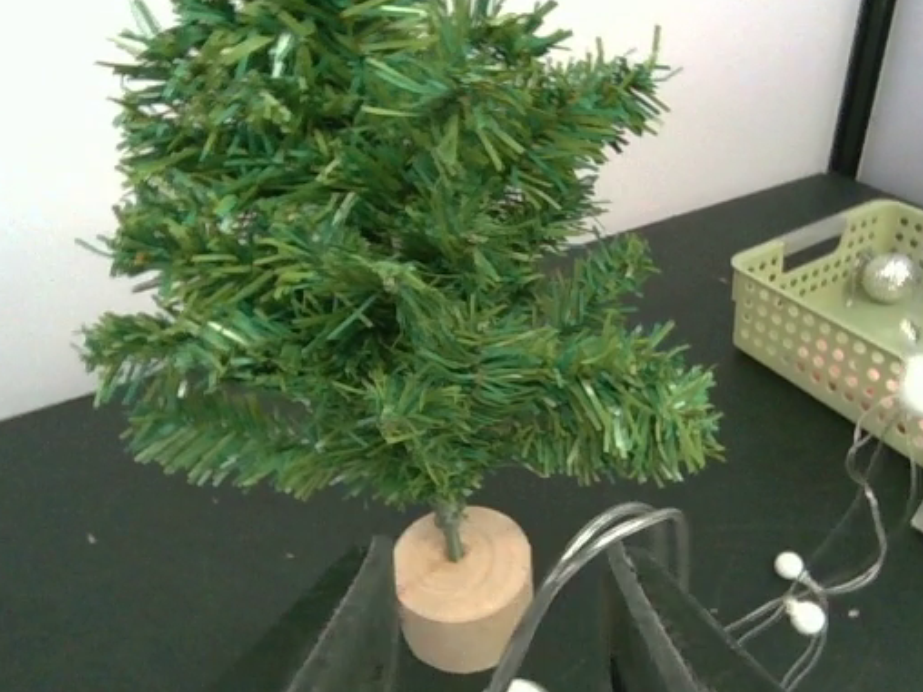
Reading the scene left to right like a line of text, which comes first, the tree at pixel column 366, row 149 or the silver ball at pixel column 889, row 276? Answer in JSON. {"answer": "the tree"}
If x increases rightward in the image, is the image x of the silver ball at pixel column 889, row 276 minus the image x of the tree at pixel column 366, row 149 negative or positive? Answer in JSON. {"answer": "positive"}
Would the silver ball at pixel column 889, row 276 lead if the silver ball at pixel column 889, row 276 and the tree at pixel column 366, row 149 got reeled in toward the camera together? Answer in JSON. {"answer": "no"}
